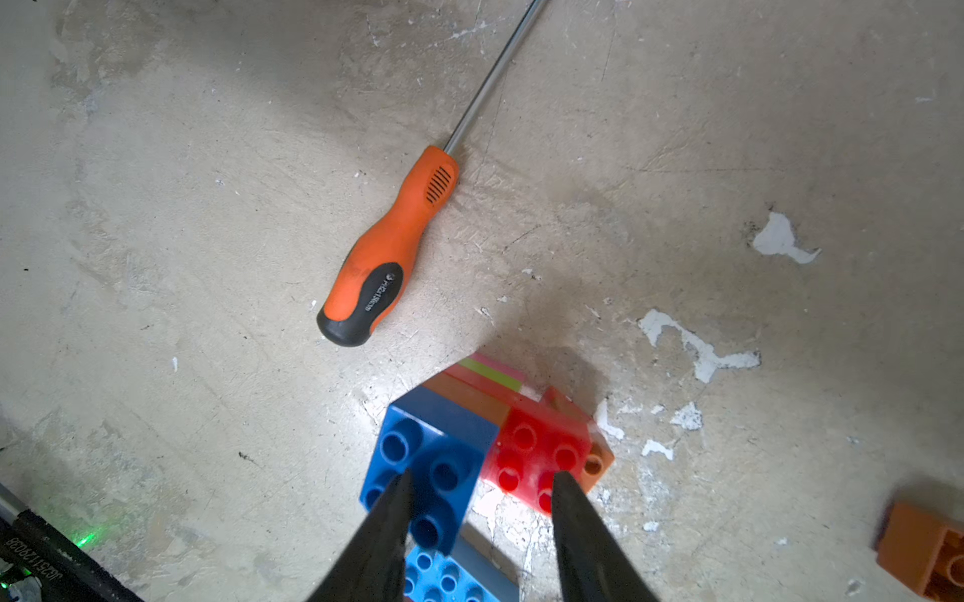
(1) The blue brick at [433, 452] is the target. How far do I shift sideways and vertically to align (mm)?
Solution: It needs 14 mm left and 9 mm up.
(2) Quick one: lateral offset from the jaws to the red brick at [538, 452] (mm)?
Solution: I'd say 21 mm right.
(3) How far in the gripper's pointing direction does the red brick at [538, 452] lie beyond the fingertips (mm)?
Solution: About 29 mm along the axis.
